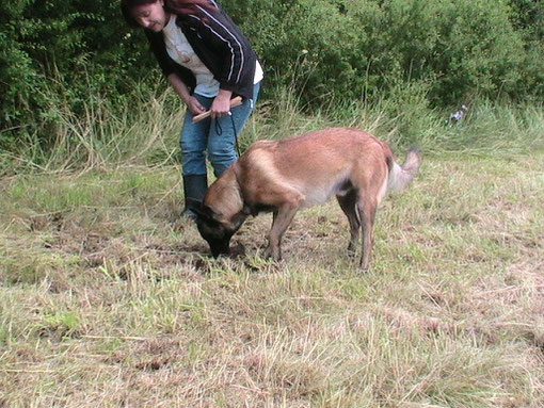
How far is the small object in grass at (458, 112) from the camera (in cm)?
954.7
